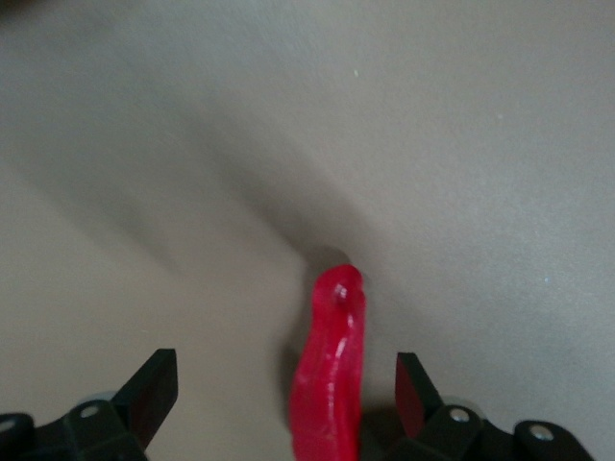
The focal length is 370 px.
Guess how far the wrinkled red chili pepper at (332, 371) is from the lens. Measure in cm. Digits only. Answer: 18.5
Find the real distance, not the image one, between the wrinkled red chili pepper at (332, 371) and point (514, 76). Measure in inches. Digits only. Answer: 6.5
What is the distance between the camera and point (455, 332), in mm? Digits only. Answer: 206
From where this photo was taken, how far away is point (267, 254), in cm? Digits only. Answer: 21.0
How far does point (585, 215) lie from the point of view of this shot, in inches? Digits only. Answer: 7.1
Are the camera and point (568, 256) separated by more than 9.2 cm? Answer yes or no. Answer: yes
